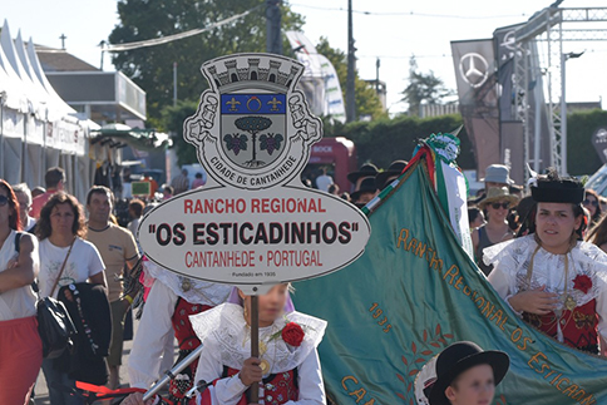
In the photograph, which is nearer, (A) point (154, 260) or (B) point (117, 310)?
(A) point (154, 260)

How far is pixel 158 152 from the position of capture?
74452 mm

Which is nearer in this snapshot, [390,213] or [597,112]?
[390,213]

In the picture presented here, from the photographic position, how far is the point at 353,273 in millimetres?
6449

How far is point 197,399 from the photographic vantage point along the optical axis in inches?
190

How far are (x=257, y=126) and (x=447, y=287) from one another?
1.85 m

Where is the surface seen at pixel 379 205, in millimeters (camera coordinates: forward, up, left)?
(6519, -13, -378)

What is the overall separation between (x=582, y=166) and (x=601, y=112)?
253cm

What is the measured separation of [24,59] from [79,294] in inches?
659

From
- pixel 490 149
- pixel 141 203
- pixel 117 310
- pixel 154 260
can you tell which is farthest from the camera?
pixel 490 149

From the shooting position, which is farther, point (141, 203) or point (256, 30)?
point (256, 30)

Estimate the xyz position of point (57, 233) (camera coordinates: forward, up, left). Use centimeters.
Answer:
(924, -22, 177)

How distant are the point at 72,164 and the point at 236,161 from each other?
20.7 m

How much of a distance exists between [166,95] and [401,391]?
232ft

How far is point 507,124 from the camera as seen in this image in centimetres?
3078

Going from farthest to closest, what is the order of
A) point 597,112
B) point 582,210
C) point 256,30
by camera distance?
point 256,30, point 597,112, point 582,210

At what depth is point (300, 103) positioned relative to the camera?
4897 millimetres

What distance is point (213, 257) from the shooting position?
4783mm

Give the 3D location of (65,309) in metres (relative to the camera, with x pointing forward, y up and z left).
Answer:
(8.65, -0.71, 1.60)

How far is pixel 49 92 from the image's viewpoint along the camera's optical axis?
83.9 ft

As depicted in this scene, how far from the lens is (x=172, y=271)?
15.8 ft

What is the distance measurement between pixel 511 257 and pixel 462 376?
5.33ft

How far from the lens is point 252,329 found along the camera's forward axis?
4.64 metres
